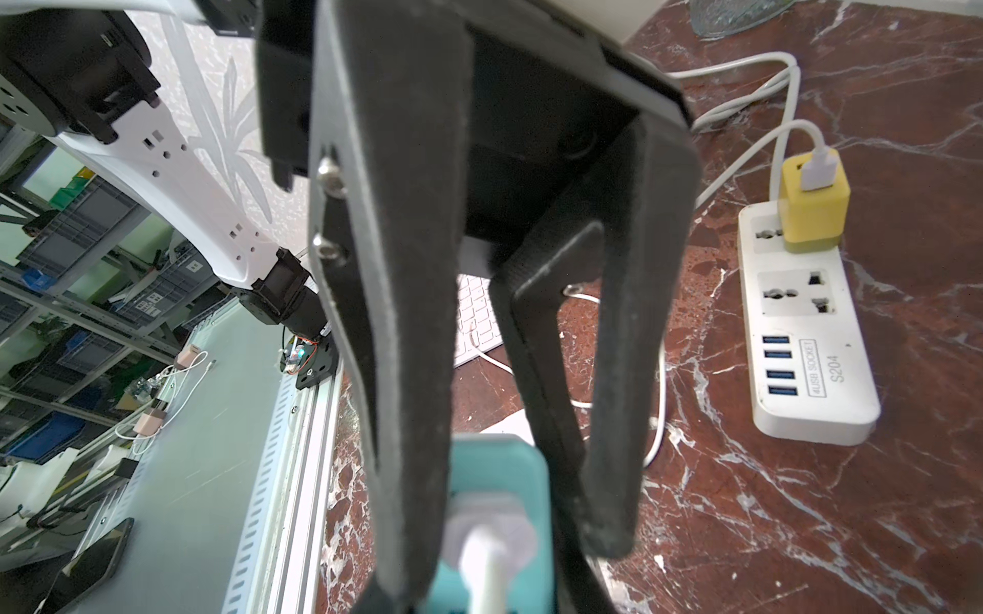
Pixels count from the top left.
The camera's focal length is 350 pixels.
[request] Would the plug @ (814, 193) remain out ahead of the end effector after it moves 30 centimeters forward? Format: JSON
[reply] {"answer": false}
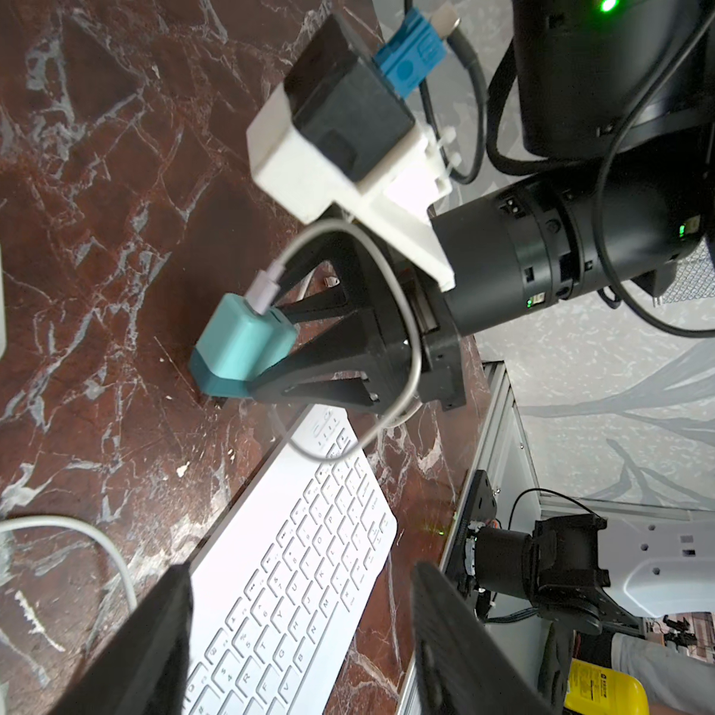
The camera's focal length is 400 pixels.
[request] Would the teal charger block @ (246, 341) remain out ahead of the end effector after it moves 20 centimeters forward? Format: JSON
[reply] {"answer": false}
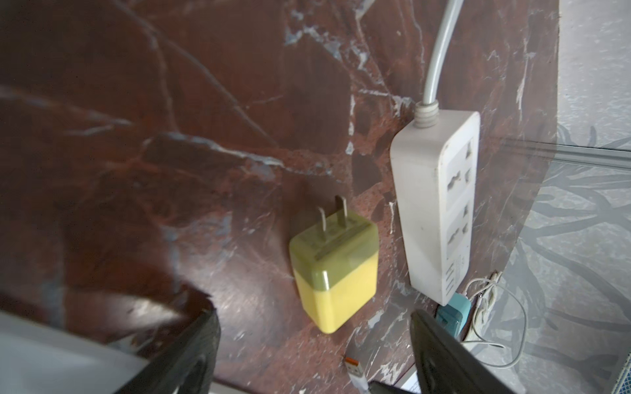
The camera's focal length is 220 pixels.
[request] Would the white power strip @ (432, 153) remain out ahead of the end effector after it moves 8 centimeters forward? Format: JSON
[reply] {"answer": false}
